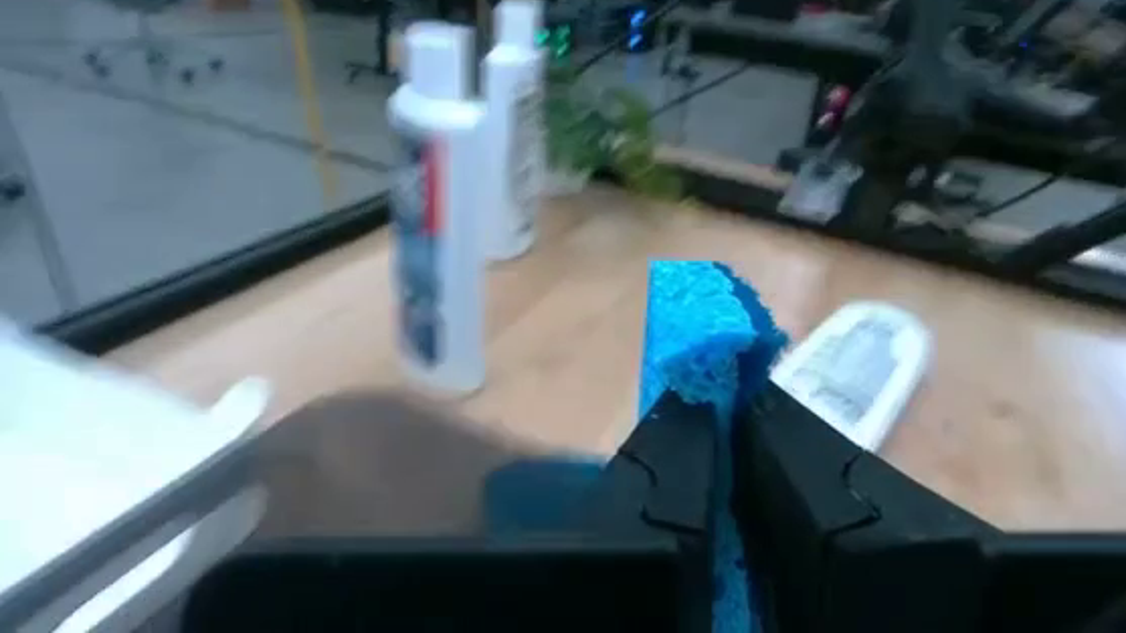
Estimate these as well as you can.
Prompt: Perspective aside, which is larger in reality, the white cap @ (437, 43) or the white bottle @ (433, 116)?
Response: The white bottle

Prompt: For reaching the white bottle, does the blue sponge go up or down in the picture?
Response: Up

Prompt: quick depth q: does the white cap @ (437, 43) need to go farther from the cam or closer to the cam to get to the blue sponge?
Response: Closer

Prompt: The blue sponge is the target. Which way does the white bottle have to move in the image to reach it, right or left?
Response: Right

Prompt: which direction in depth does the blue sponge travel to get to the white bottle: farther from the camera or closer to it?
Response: Farther

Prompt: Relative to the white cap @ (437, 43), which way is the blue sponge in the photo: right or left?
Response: Right

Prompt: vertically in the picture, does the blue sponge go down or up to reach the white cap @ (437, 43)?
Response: Up

